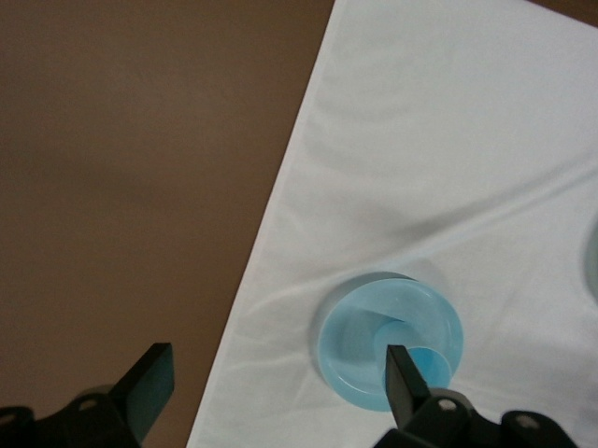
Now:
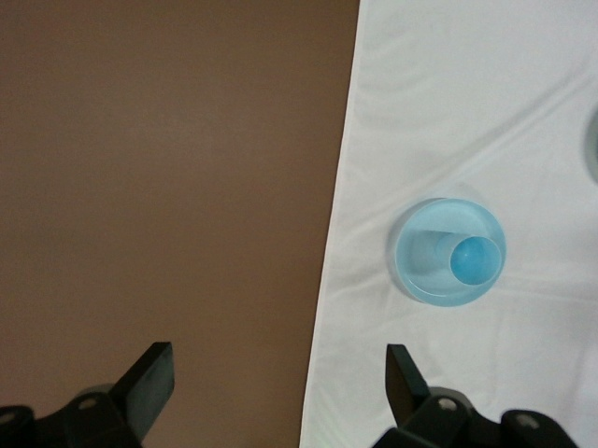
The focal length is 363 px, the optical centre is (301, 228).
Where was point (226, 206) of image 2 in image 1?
[106, 228]
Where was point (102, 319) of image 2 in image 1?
out of view
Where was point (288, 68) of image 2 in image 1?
[222, 56]
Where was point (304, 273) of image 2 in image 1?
[198, 333]
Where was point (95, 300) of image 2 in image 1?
out of view
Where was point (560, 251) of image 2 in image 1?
[526, 365]
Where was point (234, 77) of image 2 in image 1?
[144, 51]
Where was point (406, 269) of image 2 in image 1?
[332, 353]
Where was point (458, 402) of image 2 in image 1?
on the gripper
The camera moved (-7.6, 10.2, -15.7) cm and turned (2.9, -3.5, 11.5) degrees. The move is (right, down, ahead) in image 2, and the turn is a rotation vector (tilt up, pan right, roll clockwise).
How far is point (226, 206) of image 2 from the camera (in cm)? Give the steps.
Match in image 1: (106, 228)
Lens distortion: small
Corrected for the turn = (106, 228) rotated by (-2.9, 3.5, -11.5) degrees = (138, 282)
Disparity in x = 138 - 226 = -88 px
Pixels from centre = 138 - 301 = -163 px
Depth = (focal length · move right - pixels from centre · move ahead) / disparity = (363 · (-7.6) - (-163) · (-15.7)) / (-88) = (-2758.8 - 2559.1) / (-88) = -5317.9 / (-88) = 60.4 cm
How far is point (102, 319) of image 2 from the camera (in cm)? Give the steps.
Match in image 1: out of view, so can't triangulate
Estimated depth ≈ 63.2 cm
